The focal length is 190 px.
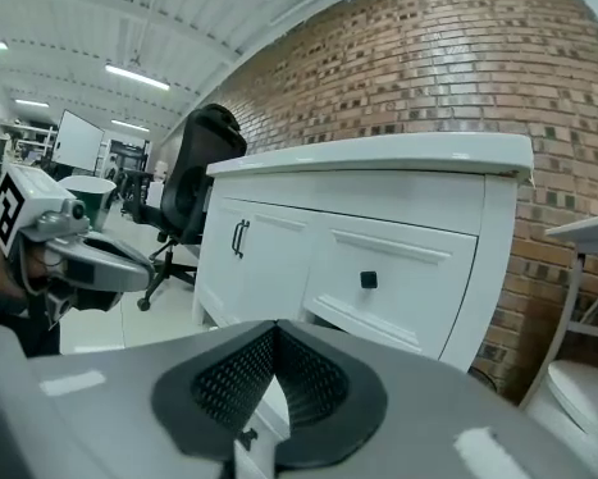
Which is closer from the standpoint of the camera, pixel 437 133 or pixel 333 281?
pixel 437 133

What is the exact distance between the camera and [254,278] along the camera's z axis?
57.4 centimetres

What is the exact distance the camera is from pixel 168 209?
84.6cm

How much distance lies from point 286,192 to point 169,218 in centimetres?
72.1

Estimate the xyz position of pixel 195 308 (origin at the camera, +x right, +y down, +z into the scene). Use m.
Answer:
(-0.511, 0.352, 0.864)

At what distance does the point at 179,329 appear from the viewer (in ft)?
2.598

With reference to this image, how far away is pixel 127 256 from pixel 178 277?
1224 mm

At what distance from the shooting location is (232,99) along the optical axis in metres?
1.846

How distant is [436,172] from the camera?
0.274 meters

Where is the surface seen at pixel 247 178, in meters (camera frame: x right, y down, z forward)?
(-0.176, -0.212, 0.636)

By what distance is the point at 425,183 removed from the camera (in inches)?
11.26

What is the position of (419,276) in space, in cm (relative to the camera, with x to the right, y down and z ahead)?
(19.3, 6.0, 28.9)

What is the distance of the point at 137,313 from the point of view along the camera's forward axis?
0.775 metres

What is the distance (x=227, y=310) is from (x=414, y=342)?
1.993 feet

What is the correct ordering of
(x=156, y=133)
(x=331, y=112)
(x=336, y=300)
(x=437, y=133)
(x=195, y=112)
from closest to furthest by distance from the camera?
(x=437, y=133)
(x=336, y=300)
(x=195, y=112)
(x=331, y=112)
(x=156, y=133)

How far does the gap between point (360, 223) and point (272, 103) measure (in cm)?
146.2

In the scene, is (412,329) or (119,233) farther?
(119,233)

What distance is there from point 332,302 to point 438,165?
0.313m

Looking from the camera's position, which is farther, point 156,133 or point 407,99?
point 156,133

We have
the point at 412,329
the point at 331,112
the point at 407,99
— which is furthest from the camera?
the point at 331,112

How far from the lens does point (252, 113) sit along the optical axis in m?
1.504

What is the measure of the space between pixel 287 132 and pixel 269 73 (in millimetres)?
810

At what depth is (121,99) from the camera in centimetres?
277.8
